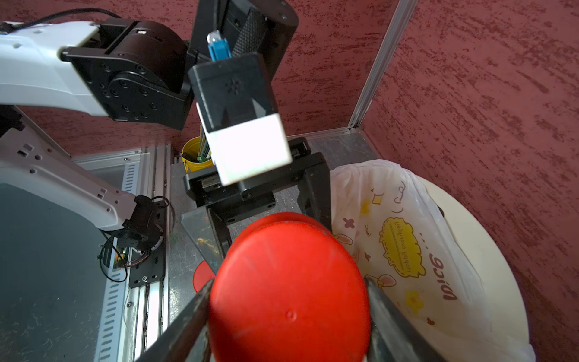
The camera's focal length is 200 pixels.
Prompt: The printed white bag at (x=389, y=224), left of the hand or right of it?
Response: It's right for the printed white bag at (x=389, y=224).

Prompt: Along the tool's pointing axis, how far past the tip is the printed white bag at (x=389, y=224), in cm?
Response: Around 22.4 centimeters to go.

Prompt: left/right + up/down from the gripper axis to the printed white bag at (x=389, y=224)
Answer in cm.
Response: Shift 17.9 centimeters right and 14.0 centimeters down.

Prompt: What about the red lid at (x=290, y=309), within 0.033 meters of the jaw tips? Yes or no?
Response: Yes.

